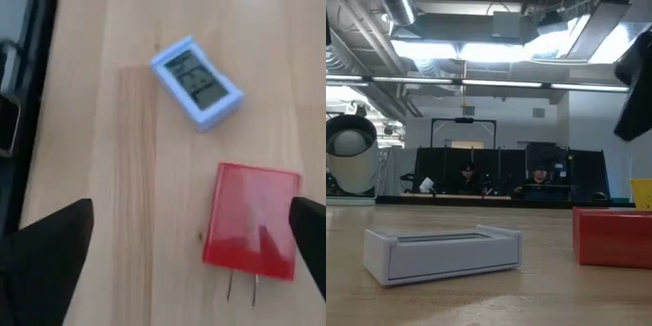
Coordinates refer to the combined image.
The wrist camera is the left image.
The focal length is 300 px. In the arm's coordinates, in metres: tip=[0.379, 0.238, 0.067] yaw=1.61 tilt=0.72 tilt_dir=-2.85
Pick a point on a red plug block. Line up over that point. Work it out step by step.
Red plug block: at (255, 217)
Spot straight below the gripper: (207, 227)
Error right in the image ≈ 0.025 m
Error up in the image ≈ 0.004 m
Image right, in the arm's axes = (cos(yaw), sin(yaw)) = (cos(1.61), sin(1.61)) = (-0.039, 0.999)
Image up, in the arm's axes = (-sin(yaw), cos(yaw)) = (-0.999, -0.039)
Move = error right · image right + error up · image up = 0.025 · (-0.039, 0.999) + 0.004 · (-0.999, -0.039) = (-0.005, 0.025) m
Target = tip + move = (0.379, 0.238) + (-0.005, 0.025) = (0.374, 0.263) m
Length of the move = √((-0.005)² + 0.025²) = 0.025 m
Lined up before moving (within 0.02 m)? 0.025 ≥ 0.02, so no
